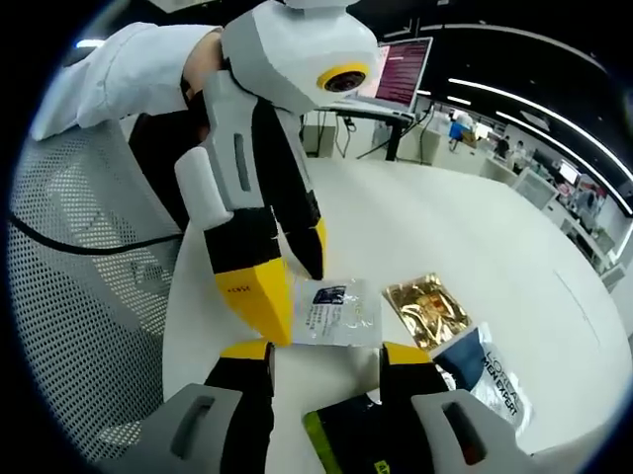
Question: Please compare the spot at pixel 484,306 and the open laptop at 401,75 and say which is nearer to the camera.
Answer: The spot at pixel 484,306.

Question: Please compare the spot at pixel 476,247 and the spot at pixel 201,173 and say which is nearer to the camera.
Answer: The spot at pixel 201,173.

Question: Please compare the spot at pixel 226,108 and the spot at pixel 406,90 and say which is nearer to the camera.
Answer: The spot at pixel 226,108.

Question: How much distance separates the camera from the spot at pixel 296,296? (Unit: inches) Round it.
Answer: Roughly 6 in.

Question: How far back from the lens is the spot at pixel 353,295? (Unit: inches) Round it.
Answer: Roughly 6 in.

